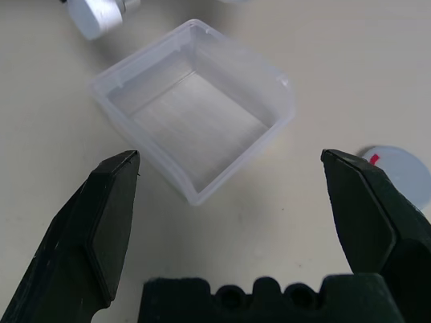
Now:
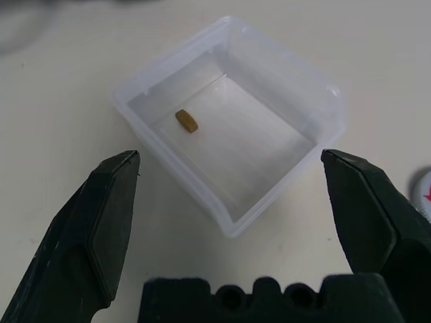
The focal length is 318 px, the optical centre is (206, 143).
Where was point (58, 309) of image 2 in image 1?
on the gripper
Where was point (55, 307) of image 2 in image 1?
on the gripper
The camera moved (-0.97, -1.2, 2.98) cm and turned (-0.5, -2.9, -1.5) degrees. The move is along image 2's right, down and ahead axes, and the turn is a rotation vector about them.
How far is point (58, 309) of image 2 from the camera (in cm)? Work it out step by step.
In image 1: it moves with the camera, so can't triangulate
Depth by eye ≈ 7.1 cm
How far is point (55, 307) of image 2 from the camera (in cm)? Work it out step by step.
In image 1: it moves with the camera, so can't triangulate
Depth by eye ≈ 7.0 cm
